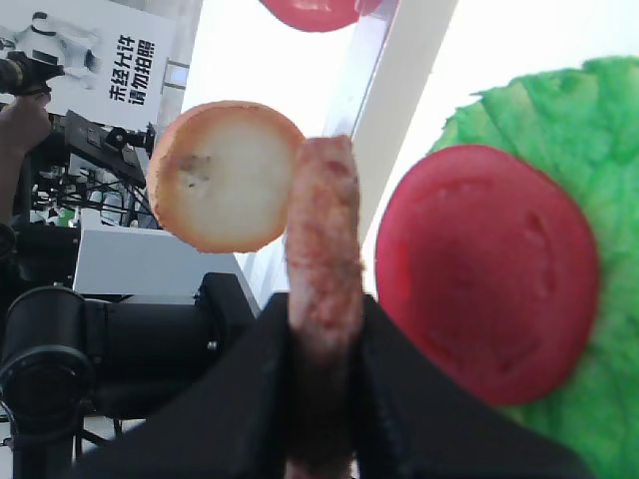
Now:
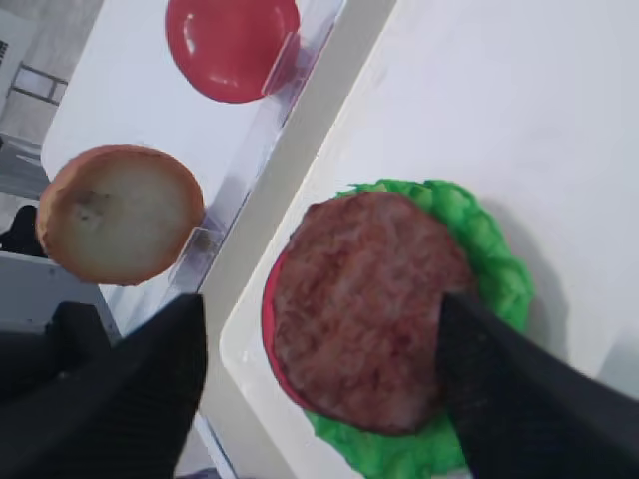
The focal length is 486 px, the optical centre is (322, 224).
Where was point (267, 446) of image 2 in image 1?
hidden
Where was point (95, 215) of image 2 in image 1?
[201, 180]
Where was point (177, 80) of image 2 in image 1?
[280, 30]
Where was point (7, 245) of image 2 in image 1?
hidden
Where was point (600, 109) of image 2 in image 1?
out of view
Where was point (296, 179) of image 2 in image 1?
[408, 108]
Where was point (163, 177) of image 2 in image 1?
[264, 131]
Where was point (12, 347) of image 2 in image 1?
[164, 318]
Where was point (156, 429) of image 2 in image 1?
on the gripper
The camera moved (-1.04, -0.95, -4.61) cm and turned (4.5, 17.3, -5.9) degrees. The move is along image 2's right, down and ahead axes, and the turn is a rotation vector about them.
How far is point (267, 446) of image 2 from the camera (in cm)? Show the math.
Match in image 1: hidden, so can't triangulate
Estimated depth ~ 25.3 cm
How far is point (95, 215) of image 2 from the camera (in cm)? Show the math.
Match in image 1: (201, 180)
Lens distortion: small
Without the rotation = (201, 180) rotated by (-4.5, -17.3, 5.9) degrees = (32, 193)
Parallax in x = 32 - 95 = -63 px
Pixels from centre = 32 - 322 = -290 px
Depth = (focal length * move right - pixels from centre * move ahead) / parallax = (486 * (-1.04) - (-290) * (-4.61)) / (-63) = (-505.44 - 1336.9) / (-63) = -1842.34 / (-63) = 29.2 cm
